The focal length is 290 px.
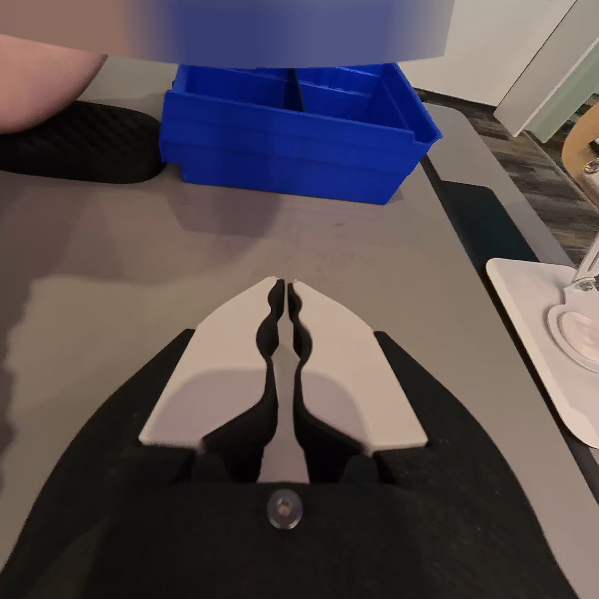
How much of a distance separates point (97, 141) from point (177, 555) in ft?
1.308

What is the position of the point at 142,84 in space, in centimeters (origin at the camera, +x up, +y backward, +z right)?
(31.9, -43.2, -23.5)

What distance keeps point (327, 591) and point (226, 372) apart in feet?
0.161

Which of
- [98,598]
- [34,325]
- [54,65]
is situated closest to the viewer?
[98,598]

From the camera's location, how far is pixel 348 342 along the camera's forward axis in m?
0.090

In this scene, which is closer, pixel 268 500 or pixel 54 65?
pixel 268 500

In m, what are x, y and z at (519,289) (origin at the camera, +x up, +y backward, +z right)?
(0.012, -0.374, 0.271)

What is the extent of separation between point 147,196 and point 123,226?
4.9 centimetres

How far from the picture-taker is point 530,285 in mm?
383

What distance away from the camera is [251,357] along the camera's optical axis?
0.082 meters

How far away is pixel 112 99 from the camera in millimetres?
394

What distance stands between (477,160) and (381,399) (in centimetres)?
63.0

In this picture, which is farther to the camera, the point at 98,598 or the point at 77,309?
the point at 77,309

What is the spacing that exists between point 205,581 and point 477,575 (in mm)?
39

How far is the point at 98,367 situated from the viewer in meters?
0.211

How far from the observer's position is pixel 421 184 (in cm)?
46.1

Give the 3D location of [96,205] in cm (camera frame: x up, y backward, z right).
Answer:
(9.6, -29.2, -20.9)

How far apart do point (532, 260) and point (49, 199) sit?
59.0 centimetres

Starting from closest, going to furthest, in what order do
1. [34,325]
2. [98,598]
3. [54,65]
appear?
[98,598]
[34,325]
[54,65]

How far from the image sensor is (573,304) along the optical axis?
37.8 centimetres

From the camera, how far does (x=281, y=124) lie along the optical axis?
0.950 feet

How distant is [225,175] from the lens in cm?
33.9

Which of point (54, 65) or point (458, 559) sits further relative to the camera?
point (54, 65)
